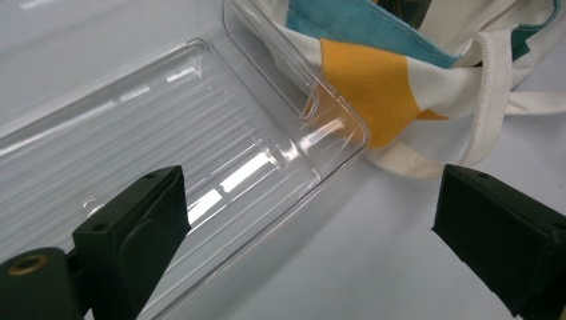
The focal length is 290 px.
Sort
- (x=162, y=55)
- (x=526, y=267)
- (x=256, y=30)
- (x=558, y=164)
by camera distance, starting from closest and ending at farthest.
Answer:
(x=526, y=267) → (x=256, y=30) → (x=162, y=55) → (x=558, y=164)

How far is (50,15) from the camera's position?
0.697ft

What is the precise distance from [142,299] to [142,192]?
0.03 m

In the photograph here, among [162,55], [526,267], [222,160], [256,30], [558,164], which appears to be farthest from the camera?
[558,164]

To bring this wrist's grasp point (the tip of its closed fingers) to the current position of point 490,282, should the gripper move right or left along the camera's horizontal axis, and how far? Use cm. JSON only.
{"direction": "right", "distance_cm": 4.4}

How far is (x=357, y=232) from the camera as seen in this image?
0.19m

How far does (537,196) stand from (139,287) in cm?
28.1

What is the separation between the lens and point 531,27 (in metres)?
0.15

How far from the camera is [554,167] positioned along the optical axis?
0.24 metres

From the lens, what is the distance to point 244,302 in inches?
6.64

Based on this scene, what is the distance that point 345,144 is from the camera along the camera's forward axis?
21.2 cm

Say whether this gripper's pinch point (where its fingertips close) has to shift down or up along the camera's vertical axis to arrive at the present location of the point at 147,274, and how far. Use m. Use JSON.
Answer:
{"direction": "down", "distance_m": 0.022}

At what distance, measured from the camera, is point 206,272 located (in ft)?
0.56

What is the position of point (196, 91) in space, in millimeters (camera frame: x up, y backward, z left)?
(50, -210, 62)

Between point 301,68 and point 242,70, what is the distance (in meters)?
0.08

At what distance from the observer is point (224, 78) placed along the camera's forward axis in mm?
217

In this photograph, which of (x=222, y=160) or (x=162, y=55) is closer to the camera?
(x=222, y=160)

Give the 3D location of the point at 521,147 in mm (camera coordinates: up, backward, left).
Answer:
(10, -238, -199)

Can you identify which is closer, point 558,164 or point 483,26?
point 483,26

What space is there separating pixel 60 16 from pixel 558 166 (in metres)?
0.41

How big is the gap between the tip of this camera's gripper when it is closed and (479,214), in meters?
0.06

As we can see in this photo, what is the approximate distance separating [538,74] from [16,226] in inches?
16.71

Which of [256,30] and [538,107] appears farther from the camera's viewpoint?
[538,107]

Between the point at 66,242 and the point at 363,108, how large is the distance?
0.18 metres

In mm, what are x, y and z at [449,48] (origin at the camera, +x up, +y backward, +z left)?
(79, -203, -119)

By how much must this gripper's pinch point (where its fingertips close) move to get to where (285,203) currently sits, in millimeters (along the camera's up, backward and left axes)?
(-22, -80, 9)

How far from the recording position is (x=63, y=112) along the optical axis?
0.19 metres
